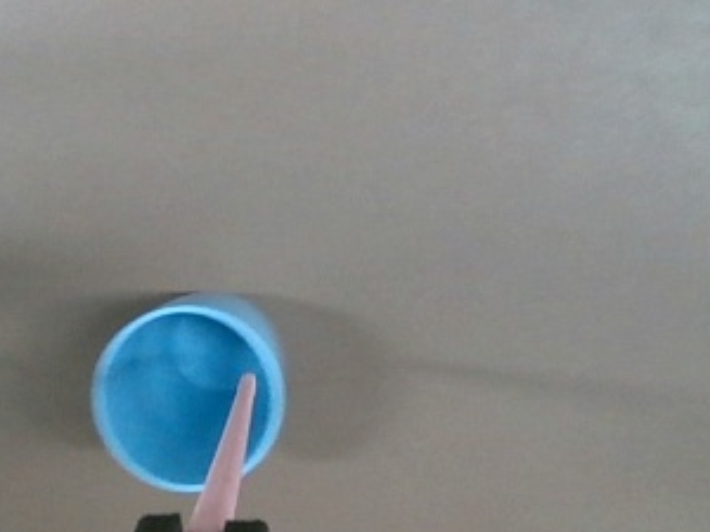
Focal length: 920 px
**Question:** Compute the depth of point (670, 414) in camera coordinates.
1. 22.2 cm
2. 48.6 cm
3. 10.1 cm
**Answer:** 2

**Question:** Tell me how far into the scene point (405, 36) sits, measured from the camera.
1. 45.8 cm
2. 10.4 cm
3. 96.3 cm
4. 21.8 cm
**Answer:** 1

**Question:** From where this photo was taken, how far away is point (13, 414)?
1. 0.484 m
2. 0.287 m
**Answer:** 1

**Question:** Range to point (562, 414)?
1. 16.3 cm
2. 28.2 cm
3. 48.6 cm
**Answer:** 3

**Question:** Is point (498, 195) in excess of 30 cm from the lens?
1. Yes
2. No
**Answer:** 1

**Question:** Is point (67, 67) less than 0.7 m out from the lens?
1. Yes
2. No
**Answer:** 1

